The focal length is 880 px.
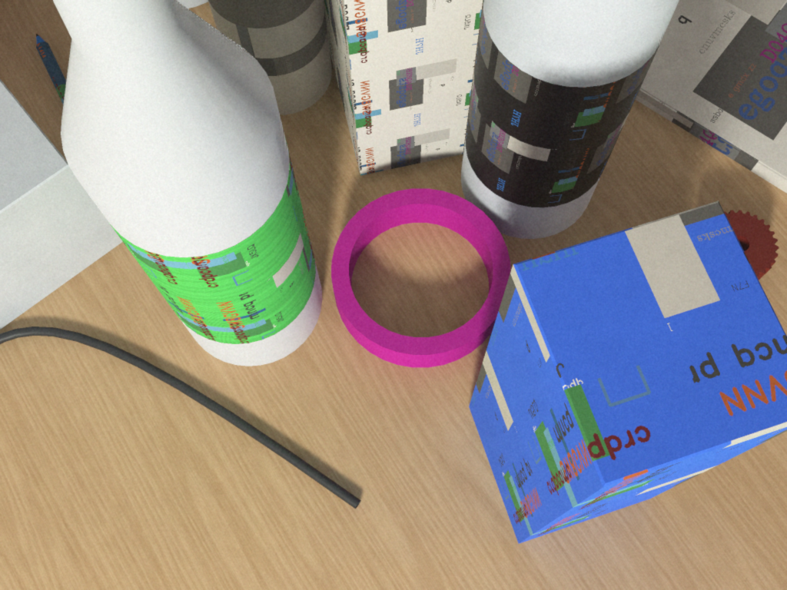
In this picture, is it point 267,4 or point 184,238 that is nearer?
point 184,238

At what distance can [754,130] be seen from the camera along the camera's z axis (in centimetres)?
50.5

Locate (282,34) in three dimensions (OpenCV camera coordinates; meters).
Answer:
(-0.057, -0.135, 0.456)

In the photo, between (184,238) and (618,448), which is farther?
(184,238)

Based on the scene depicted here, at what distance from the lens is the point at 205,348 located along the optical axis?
0.465 metres

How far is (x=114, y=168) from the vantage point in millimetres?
284

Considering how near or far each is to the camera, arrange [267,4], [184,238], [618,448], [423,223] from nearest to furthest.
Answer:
[618,448] < [184,238] < [267,4] < [423,223]

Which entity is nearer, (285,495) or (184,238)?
(184,238)

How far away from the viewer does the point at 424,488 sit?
0.448 metres

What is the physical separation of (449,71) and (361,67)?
4.7 centimetres

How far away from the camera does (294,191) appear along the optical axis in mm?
360

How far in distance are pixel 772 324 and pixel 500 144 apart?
18.0 cm

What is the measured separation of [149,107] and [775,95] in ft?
1.281

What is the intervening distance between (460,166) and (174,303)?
197 mm

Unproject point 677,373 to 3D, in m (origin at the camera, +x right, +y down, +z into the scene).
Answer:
(0.085, 0.024, 0.264)

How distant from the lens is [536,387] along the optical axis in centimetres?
29.8

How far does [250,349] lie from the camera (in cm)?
44.4

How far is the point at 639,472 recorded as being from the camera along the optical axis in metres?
0.254

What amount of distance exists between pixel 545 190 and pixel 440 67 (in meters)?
0.080

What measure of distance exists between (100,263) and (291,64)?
0.154m

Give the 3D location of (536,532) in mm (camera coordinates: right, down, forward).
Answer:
(62, 104, 386)

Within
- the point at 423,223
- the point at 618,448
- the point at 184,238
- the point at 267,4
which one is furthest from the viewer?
the point at 423,223

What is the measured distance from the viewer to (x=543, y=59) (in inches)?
13.54
